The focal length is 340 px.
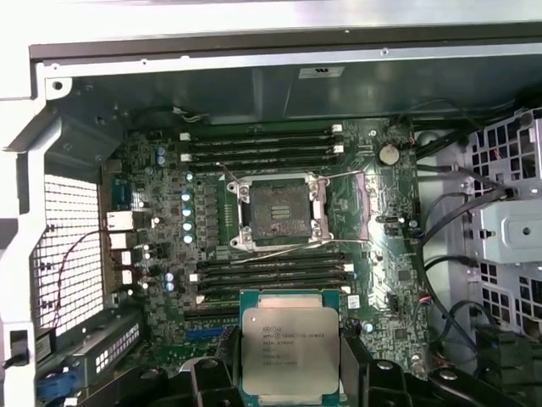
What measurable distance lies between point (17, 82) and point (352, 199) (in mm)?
281

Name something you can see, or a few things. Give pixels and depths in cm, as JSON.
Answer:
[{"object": "cpu", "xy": [290, 343], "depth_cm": 14.8}, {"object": "green motherboard", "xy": [381, 246], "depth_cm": 34.0}, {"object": "empty square socket", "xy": [277, 206], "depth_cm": 33.6}]

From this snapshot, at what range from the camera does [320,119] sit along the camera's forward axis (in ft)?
1.114

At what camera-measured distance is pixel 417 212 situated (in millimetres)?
339

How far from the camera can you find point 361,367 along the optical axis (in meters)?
0.114

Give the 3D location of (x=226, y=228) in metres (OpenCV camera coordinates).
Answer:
(-0.043, 0.020, 0.336)

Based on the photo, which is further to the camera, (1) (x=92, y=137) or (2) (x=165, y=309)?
(2) (x=165, y=309)

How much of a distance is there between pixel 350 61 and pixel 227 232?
0.201 m

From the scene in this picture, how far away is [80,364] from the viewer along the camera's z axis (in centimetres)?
22.2

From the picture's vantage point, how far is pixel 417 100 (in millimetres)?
298

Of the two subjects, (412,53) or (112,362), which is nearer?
(412,53)

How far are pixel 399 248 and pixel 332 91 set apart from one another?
17.2 centimetres

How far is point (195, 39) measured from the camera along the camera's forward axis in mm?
189

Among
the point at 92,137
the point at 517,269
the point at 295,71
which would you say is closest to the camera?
the point at 295,71

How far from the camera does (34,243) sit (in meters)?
0.189

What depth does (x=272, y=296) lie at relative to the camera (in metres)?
0.156

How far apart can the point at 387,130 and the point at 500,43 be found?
0.150m

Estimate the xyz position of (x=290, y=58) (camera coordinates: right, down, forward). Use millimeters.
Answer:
(12, -86, 191)
